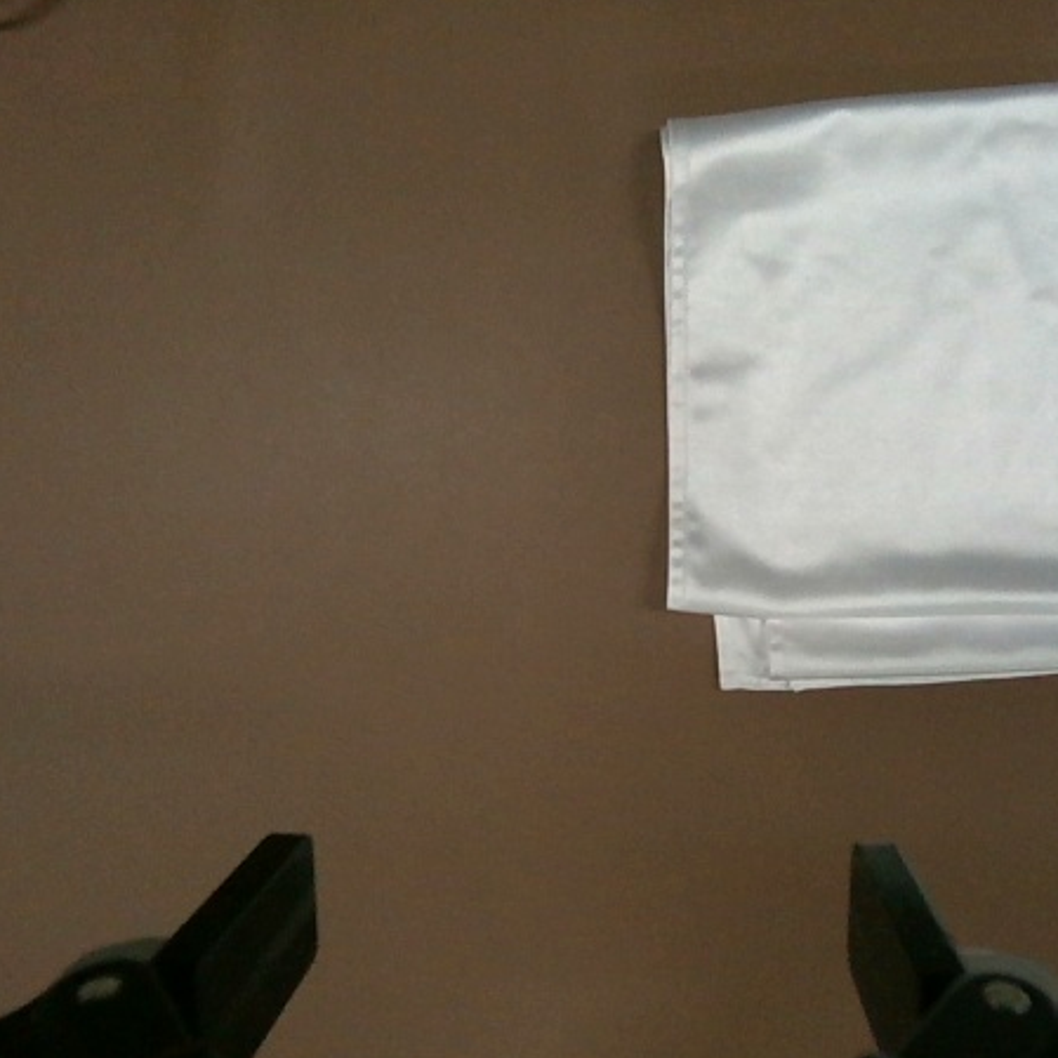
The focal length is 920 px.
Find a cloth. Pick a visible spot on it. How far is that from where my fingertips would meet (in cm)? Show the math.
Where the fingertips would meet: pixel (583, 885), depth ~ 16.4 cm
Cloth: pixel (1028, 354), depth ~ 56.5 cm
Forward = object depth - fingertip depth = 56.5 - 16.4 = 40.1 cm
Right of the fingertips ~ 25.1 cm
Down from the fingertips ~ -17.8 cm
Distance = sqrt(forward**2 + right**2 + down**2) = sqrt(40.1**2 + 25.1**2 + (-17.8)**2) = 50.5 cm
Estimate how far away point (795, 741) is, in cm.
59.2
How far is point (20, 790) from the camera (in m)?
0.623
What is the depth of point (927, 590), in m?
0.572
